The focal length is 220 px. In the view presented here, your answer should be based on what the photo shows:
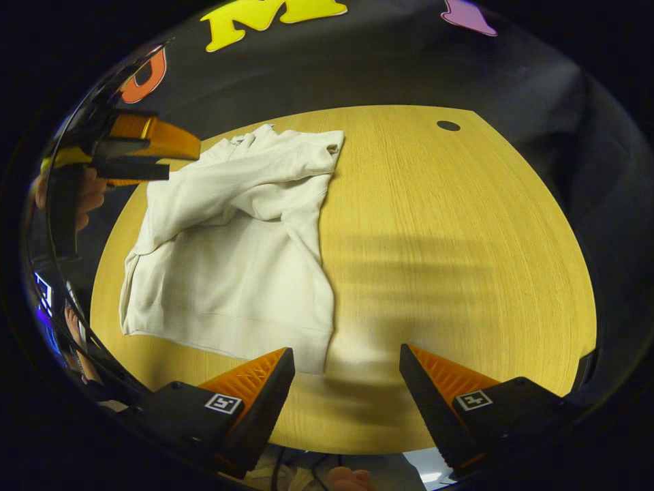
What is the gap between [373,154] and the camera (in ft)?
1.141

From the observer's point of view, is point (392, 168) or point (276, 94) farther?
point (276, 94)

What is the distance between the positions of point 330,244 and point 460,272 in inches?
6.34

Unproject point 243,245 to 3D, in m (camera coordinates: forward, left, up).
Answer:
(0.279, 0.113, 0.000)

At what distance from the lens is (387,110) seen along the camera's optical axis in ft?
1.483

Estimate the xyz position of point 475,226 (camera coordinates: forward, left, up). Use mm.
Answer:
(236, -193, 30)

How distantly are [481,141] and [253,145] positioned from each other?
508 mm

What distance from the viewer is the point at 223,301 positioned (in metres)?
0.240

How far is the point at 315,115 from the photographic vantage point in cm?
49.5

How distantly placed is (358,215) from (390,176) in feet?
0.326

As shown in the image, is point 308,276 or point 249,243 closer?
point 308,276

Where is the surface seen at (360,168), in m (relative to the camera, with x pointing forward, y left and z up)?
(0.332, -0.053, 0.143)

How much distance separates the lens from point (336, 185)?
32.0 centimetres

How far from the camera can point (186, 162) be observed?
0.517 meters

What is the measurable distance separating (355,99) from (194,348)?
2.296ft

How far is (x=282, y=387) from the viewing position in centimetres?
10.7

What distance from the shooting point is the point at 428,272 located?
221mm

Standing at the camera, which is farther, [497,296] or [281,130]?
[281,130]

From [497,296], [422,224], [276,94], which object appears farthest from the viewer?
[276,94]

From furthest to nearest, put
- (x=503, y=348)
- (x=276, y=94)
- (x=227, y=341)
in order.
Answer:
(x=276, y=94) → (x=227, y=341) → (x=503, y=348)

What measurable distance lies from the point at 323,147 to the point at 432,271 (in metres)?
0.261

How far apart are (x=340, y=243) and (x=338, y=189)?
105 mm

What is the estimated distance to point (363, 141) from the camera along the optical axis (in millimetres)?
377
